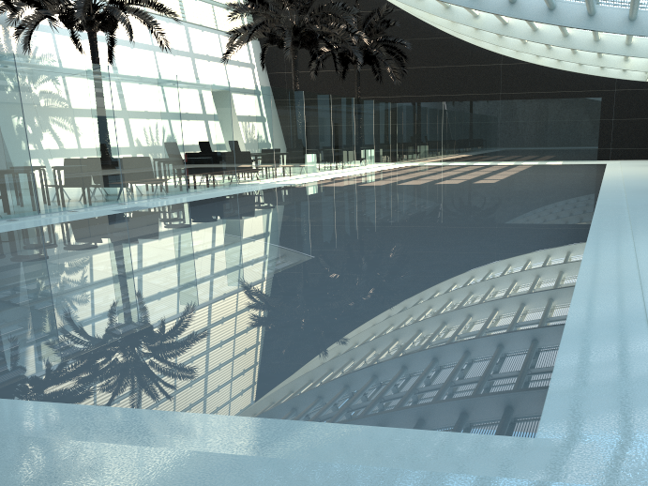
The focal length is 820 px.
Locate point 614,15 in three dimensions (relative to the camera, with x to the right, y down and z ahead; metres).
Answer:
(6.93, -5.29, 20.79)

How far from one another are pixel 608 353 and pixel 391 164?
113 ft

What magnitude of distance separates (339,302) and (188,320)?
127cm

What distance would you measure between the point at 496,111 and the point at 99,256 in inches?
1234

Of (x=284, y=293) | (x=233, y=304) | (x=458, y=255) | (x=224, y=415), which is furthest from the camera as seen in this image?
(x=458, y=255)

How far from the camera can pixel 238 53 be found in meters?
40.9

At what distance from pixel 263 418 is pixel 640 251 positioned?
20.8 feet

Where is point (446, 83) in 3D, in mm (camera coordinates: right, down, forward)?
(5824, -7277, 40921)

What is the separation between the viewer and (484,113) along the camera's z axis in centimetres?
3919

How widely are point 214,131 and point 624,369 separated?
18.8 m

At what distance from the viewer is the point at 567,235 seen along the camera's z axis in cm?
1105

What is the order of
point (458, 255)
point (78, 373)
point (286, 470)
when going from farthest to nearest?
point (458, 255), point (78, 373), point (286, 470)

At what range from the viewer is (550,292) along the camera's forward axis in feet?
23.0

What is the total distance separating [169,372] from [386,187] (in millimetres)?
18121

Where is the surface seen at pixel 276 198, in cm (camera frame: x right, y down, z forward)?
(-106, -95, 1928)

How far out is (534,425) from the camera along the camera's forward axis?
12.1 ft

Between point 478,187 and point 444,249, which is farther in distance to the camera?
point 478,187

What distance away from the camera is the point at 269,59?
43598mm

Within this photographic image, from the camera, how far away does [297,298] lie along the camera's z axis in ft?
23.1

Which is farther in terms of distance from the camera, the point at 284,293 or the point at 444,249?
the point at 444,249

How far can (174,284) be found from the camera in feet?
26.0

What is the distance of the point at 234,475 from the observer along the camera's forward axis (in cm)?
312
